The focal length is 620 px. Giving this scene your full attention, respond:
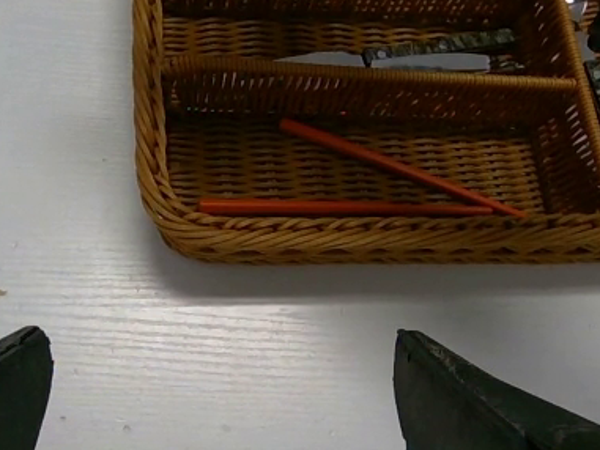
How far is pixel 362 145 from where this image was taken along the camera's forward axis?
0.413 metres

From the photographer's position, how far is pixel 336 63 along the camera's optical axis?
1.401 feet

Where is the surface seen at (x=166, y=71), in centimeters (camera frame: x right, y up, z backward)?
(-7.4, 8.4, -34.0)

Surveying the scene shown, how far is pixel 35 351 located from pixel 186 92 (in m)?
0.254

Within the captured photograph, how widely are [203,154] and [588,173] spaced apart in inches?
9.20

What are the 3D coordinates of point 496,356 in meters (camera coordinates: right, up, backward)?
(0.119, -0.081, -0.384)

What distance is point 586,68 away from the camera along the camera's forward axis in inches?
18.30

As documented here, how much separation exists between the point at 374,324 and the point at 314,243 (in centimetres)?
8.2

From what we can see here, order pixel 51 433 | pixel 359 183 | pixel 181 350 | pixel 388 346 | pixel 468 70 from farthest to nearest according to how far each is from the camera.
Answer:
1. pixel 468 70
2. pixel 359 183
3. pixel 388 346
4. pixel 181 350
5. pixel 51 433

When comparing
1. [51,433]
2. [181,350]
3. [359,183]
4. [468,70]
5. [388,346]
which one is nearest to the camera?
[51,433]

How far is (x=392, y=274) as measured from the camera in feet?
1.274

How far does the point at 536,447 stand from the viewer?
79 mm

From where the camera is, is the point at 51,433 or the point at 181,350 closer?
the point at 51,433

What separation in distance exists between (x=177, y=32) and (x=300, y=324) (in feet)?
0.691

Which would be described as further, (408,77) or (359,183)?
(359,183)

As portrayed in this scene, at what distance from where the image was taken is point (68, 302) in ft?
1.104

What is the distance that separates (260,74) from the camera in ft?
1.160

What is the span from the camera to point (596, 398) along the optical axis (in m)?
0.389

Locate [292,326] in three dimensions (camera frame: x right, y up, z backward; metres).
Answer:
(-0.005, -0.060, -0.361)

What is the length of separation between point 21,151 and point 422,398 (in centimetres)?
31.7

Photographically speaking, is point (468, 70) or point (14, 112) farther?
point (468, 70)

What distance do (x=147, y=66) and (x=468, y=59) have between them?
0.761 feet

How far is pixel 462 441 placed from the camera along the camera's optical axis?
10.2 cm
